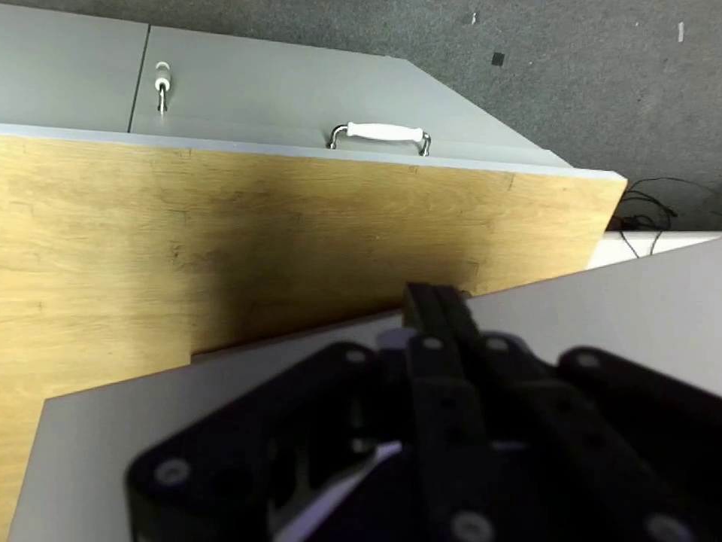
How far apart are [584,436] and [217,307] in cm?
60.9

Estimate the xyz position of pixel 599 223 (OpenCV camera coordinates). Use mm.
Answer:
(316, -63, 763)

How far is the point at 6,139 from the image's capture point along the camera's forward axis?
0.50 metres

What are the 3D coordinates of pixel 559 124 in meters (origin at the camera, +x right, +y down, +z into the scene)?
(0.588, -0.436, 1.694)

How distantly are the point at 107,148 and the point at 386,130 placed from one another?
13.16 inches

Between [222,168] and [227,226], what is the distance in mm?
68

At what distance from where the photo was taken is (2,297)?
0.58 meters

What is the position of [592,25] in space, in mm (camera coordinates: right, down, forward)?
(618, -661, 1538)

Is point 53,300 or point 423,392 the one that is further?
point 53,300

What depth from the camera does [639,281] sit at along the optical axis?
0.940ft

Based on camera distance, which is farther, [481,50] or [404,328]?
[481,50]

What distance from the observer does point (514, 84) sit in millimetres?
1574

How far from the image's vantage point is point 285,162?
0.59m

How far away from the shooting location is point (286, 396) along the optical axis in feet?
0.36

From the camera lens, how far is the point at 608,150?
70.83 inches

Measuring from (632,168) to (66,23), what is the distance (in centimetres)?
167.9

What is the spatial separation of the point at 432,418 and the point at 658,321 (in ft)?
0.69

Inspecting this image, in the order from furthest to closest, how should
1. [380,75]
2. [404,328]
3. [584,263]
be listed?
1. [380,75]
2. [584,263]
3. [404,328]

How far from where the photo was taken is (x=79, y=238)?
571 mm

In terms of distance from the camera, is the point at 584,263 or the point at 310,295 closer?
the point at 310,295

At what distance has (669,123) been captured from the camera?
1.81 meters

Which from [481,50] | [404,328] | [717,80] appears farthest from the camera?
[717,80]

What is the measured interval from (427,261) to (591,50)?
119.0cm
